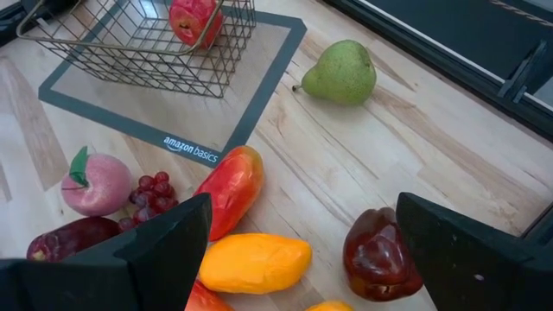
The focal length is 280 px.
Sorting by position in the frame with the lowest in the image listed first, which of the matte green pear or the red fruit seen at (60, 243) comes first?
The red fruit

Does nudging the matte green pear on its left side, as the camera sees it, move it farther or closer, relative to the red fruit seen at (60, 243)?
Farther

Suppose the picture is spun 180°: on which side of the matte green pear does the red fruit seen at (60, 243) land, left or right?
Right

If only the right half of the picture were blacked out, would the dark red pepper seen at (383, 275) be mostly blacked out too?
Yes

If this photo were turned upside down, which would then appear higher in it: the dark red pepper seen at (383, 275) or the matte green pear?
The dark red pepper

